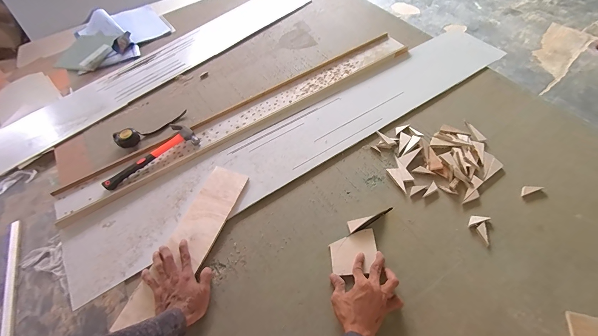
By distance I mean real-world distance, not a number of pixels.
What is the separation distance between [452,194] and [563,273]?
0.25m

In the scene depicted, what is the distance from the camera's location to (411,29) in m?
1.06

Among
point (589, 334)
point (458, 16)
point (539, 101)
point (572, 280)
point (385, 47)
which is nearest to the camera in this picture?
point (589, 334)

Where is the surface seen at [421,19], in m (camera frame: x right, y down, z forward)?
(1.015, -1.226, 2.343)

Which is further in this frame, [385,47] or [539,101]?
[385,47]

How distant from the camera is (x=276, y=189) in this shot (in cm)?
72.7

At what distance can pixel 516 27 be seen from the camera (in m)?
2.18

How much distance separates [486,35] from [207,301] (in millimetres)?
2625

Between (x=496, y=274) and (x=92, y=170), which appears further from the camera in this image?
(x=92, y=170)

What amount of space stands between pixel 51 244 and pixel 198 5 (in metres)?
1.44

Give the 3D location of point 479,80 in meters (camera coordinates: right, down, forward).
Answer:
(0.571, -0.276, 0.893)

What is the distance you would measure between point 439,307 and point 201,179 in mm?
619

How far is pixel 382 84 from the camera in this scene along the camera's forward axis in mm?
907

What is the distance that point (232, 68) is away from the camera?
1024 mm

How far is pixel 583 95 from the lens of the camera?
5.865 ft

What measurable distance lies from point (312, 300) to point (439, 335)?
0.24 metres

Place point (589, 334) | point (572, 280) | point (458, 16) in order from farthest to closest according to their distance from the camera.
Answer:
point (458, 16) → point (572, 280) → point (589, 334)

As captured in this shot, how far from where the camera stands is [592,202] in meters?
0.65

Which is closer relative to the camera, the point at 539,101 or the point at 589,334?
the point at 589,334

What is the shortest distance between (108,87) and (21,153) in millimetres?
324

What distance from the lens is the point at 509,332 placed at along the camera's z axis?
524mm

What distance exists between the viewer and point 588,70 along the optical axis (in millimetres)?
1875

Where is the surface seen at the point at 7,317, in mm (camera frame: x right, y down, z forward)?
(-1332, 681, 1294)
